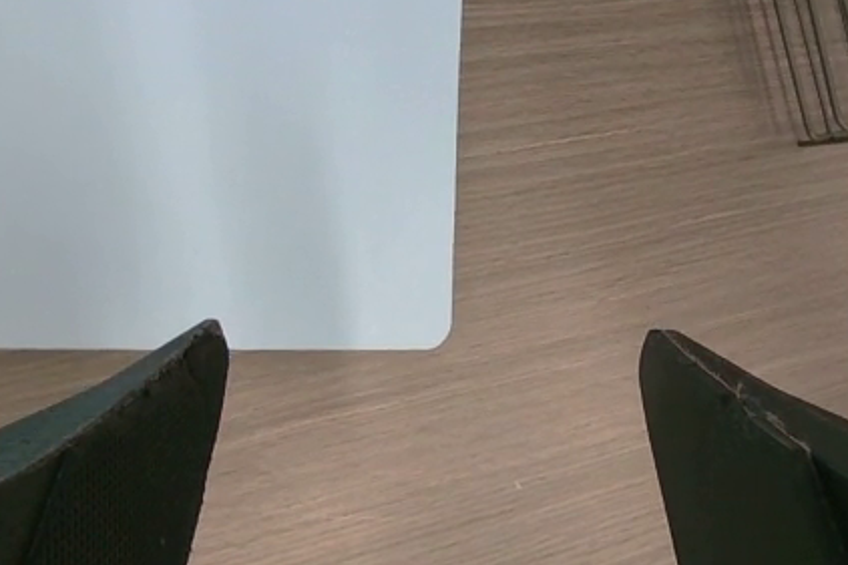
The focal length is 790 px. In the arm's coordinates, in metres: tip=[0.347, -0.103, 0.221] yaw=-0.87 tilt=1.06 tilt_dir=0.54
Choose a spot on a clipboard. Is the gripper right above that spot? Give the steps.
Clipboard: at (177, 43)
Where the gripper would land: (311, 361)
Gap right in the image ≈ -0.061 m
Gap up in the image ≈ 0.128 m
Image right, in the arm's axes = (cos(yaw), sin(yaw)) = (cos(-0.87), sin(-0.87)) = (0.645, -0.764)
Image up, in the arm's axes = (-sin(yaw), cos(yaw)) = (0.764, 0.645)
Move = gap right · image right + gap up · image up = -0.061 · (0.645, -0.764) + 0.128 · (0.764, 0.645) = (0.058, 0.129) m
Target = tip + move = (0.347, -0.103) + (0.058, 0.129) = (0.405, 0.026) m
Length of the move = √(0.058² + 0.129²) = 0.141 m
Lined up (within 0.02 m)? 0.141 ≥ 0.02, so no
